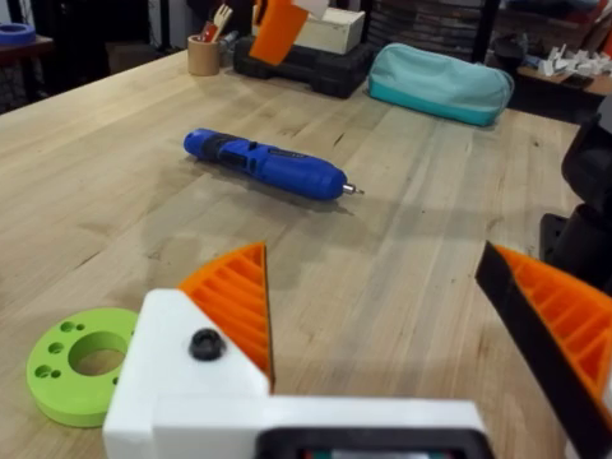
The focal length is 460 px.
Find the depth of point (338,242). A rough figure will do.
481 millimetres
Give the depth of point (73,154) relative to the camera. A rough figure will do.
551 millimetres
What depth would a depth sensor at the camera report for point (584,407)? A rough figure will do.
116 millimetres
Identify the one closer to the camera: point (584,244) or point (126,185).
point (584,244)
